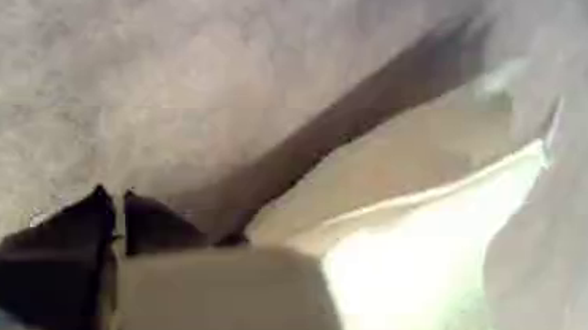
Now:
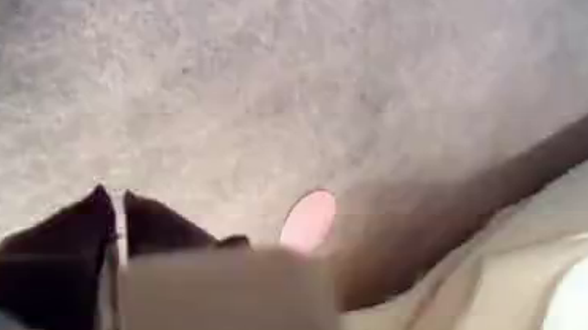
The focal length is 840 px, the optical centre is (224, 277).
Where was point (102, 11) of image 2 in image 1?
out of view
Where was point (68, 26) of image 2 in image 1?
out of view
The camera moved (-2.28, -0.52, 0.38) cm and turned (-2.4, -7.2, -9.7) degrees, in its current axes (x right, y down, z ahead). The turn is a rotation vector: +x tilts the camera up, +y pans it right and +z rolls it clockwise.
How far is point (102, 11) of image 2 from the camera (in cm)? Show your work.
Same point in image 1: out of view, so can't triangulate
Depth: about 8.4 cm
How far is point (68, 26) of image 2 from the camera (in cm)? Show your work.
Same point in image 1: out of view, so can't triangulate
Depth: about 8.3 cm
